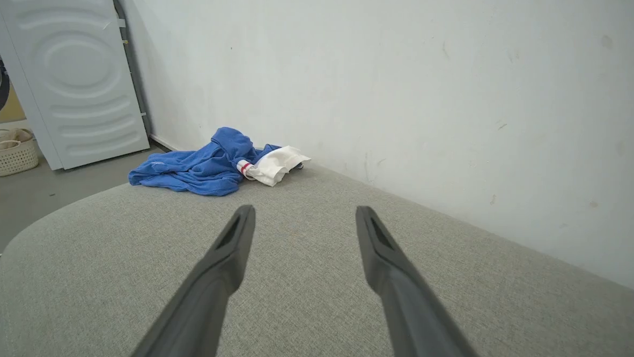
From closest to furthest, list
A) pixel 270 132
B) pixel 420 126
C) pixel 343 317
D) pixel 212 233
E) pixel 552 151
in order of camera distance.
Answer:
pixel 343 317 < pixel 212 233 < pixel 552 151 < pixel 420 126 < pixel 270 132

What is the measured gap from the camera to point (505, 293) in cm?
24.9

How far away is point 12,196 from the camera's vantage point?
1155mm

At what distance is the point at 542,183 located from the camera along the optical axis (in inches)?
16.39

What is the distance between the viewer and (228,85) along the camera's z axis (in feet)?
3.039

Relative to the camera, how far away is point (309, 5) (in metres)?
0.609

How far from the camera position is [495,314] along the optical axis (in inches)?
8.86

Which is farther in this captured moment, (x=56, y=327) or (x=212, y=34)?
(x=212, y=34)

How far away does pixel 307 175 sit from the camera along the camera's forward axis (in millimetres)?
500

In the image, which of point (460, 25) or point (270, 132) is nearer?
point (460, 25)

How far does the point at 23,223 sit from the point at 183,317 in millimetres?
1448

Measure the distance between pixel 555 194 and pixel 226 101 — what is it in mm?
944

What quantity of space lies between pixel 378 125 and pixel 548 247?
1.226 feet

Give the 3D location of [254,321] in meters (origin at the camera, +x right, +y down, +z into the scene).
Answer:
(-0.053, 0.121, 0.214)

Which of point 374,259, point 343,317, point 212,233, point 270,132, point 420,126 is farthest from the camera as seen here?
point 270,132

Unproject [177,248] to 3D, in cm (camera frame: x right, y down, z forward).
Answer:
(-16.3, 8.1, 29.8)

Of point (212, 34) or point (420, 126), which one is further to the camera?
point (212, 34)

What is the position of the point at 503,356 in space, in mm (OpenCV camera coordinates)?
(143, 135, 189)

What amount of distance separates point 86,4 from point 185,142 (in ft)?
2.506

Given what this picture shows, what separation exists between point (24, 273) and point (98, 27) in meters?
1.495

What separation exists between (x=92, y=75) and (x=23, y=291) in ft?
4.869

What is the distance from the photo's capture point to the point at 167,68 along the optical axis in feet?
4.033

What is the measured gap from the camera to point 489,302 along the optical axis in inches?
9.33
